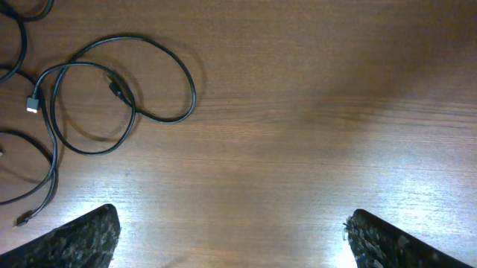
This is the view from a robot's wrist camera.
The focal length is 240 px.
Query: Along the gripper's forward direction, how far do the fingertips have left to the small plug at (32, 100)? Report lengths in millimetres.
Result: That'd be 272 millimetres.
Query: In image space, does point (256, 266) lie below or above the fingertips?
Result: In the photo, point (256, 266) is below the fingertips.
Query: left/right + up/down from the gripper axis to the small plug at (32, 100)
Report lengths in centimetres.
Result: Move 30.9 centimetres left and 4.0 centimetres down.
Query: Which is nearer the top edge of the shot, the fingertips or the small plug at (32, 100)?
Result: The small plug at (32, 100) is nearer the top of the shot than the fingertips.
